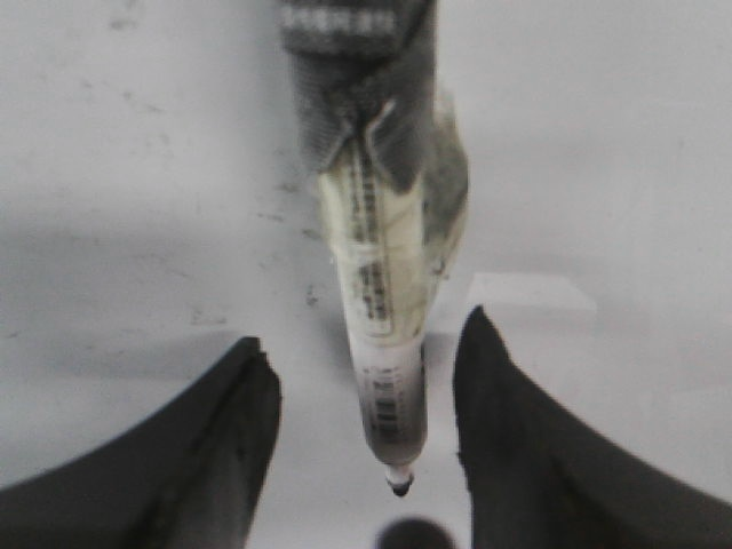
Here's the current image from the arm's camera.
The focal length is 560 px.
> depth from camera for the spot at pixel (341,264)
Give it in m.
0.092 m.
> depth of the spot at pixel (647,272) relative to the spot at pixel (159,518), how much more
Give it in m.
0.060 m.
> Quick one: the spot at pixel (519,222) or the spot at pixel (424,225), which is farther out from the camera?
The spot at pixel (519,222).
> If you measured straight from the spot at pixel (341,264) to the spot at pixel (159,518) with a ruler, what would you get? Give it in m.
0.044 m.
> How far is the spot at pixel (94,504) from me, looking through this camera? Give it in m.
0.063 m.
